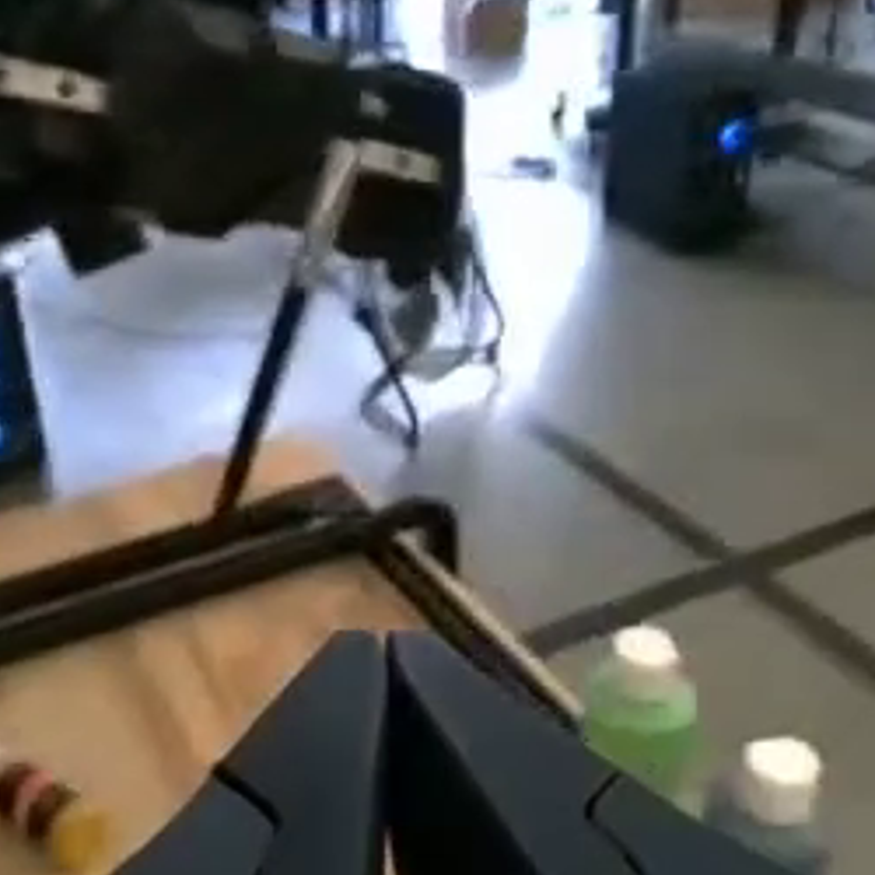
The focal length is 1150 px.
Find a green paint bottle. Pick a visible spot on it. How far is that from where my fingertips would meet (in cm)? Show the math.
Where the fingertips would meet: at (409, 685), depth ≈ 10.9 cm
Green paint bottle: at (642, 712), depth ≈ 49.8 cm
Ahead = object depth - fingertip depth = 49.8 - 10.9 = 38.9 cm
Right of the fingertips ≈ 13.9 cm
Down from the fingertips ≈ 7.8 cm
Total distance = sqrt(ahead^2 + right^2 + down^2) = sqrt(38.9^2 + 13.9^2 + 7.8^2) = 42.0 cm
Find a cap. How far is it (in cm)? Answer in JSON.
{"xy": [775, 789], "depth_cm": 43.3}
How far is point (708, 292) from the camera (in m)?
3.23
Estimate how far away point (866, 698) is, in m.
1.85
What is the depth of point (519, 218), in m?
3.82
